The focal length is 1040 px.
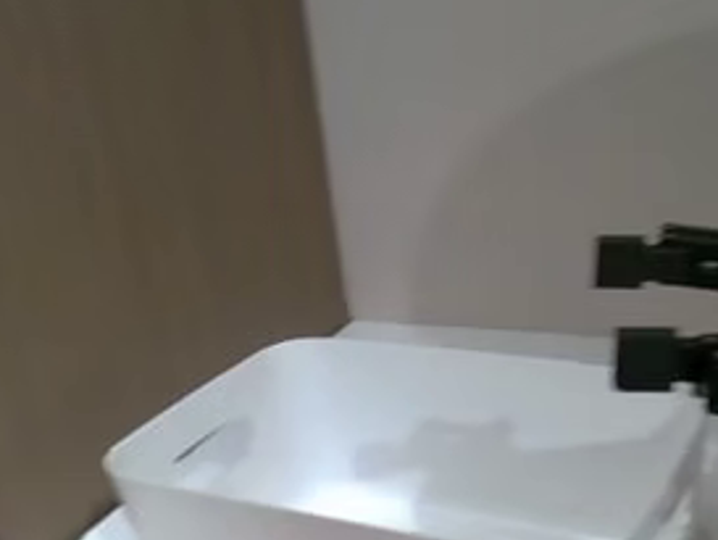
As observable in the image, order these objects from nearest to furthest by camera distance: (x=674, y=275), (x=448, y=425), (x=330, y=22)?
1. (x=674, y=275)
2. (x=448, y=425)
3. (x=330, y=22)

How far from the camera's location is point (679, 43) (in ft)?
2.74

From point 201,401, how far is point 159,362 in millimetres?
172

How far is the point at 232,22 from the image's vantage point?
86.7cm

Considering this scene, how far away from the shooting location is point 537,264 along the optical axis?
94.5 cm

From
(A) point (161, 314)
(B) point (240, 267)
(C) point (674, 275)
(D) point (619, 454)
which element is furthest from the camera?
(B) point (240, 267)

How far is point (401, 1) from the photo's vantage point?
3.037 feet

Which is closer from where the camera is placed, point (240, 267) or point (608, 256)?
point (608, 256)

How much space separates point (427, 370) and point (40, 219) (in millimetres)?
266

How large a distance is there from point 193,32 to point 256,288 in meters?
0.21

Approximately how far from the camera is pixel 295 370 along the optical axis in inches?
27.60

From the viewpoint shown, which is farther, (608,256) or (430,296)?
(430,296)

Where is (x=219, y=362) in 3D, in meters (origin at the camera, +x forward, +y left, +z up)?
(0.859, 0.114, -0.077)

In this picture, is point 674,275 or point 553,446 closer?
point 674,275

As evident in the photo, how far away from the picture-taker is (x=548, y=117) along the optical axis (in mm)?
900

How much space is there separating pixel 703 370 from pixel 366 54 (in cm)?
70.5

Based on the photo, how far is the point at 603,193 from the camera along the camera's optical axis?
2.952 ft

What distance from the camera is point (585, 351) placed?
919mm

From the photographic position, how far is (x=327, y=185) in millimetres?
1009

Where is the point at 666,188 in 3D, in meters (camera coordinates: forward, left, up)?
(0.875, -0.260, 0.068)

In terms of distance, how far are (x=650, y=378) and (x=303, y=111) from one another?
70.6 cm

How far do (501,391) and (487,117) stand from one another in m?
0.35

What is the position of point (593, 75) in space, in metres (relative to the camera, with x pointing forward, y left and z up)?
(0.872, -0.194, 0.159)
